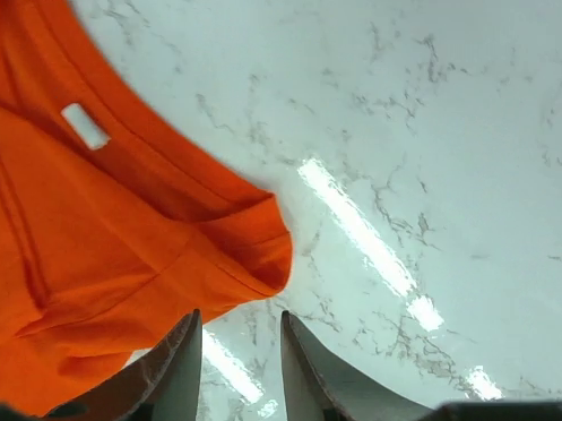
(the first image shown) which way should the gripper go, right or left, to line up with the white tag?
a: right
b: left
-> b: left
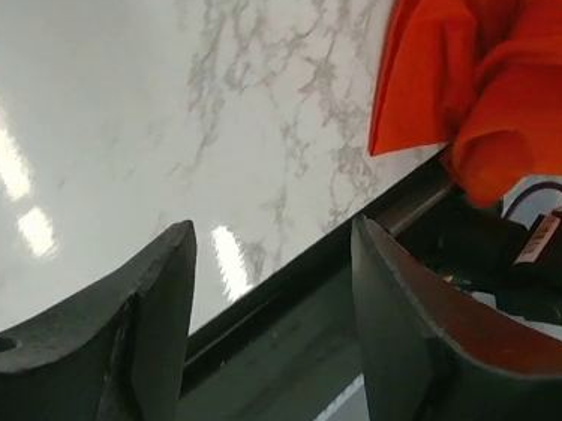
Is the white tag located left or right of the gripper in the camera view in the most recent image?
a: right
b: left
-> a: right
